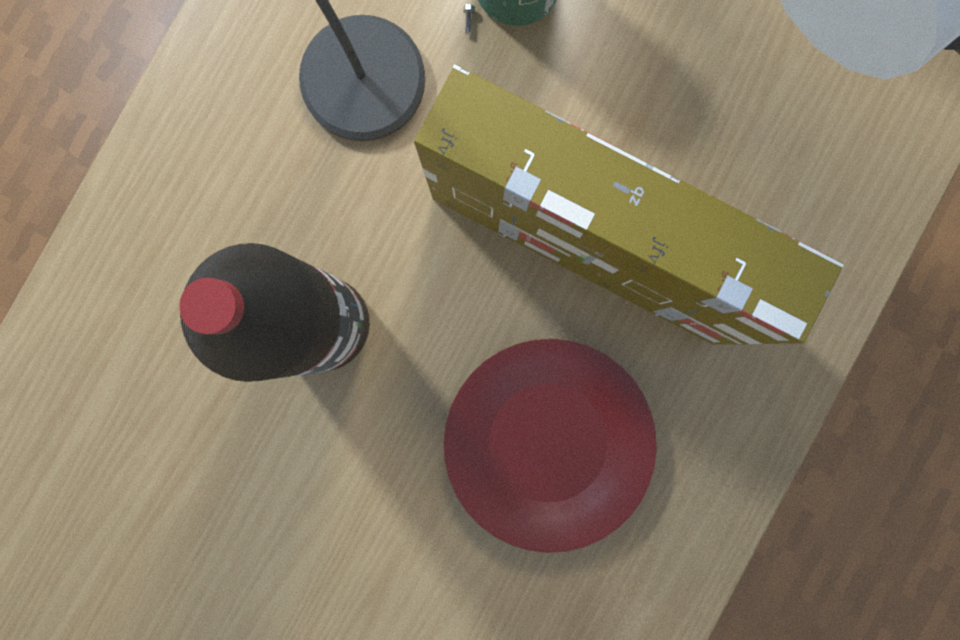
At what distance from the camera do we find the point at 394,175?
0.747m

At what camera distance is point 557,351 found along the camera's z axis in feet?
2.372

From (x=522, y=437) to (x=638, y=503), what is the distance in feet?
0.386

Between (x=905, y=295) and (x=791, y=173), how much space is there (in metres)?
0.968

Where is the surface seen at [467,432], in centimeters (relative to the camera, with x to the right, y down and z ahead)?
(-1.1, 10.1, 72.5)

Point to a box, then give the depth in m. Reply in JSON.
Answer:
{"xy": [618, 219], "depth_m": 0.533}

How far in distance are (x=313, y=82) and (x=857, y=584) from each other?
138.2 cm

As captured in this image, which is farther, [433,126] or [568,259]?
[568,259]

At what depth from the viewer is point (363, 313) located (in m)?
0.707

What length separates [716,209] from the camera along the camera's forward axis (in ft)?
1.750

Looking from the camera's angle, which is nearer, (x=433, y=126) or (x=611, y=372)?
(x=433, y=126)

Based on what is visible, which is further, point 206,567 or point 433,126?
point 206,567

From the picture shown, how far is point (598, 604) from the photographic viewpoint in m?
0.733

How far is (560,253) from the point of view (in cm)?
67.6

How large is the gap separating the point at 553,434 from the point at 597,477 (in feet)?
0.182

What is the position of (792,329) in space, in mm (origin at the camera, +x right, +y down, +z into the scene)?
(206, 6, 531)

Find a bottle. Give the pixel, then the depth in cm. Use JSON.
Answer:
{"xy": [270, 315], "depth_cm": 47.1}

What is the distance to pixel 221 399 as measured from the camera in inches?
29.12

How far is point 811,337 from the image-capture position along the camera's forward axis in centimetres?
74.1
